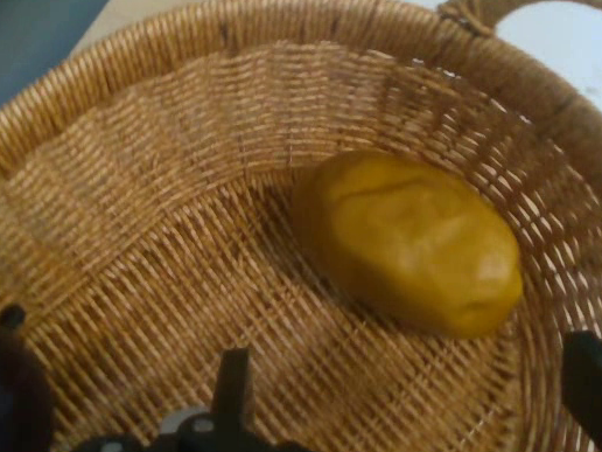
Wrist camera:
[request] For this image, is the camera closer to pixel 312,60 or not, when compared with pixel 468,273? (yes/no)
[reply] no
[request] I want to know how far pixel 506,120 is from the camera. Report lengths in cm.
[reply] It's about 27.2 cm away.
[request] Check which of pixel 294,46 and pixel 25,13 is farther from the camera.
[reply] Pixel 25,13 is farther.
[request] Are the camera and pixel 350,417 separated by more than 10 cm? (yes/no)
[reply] yes
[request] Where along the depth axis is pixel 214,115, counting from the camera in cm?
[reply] That's 29.1 cm.
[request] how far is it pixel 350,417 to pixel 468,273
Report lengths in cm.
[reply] That's roughly 8.0 cm.
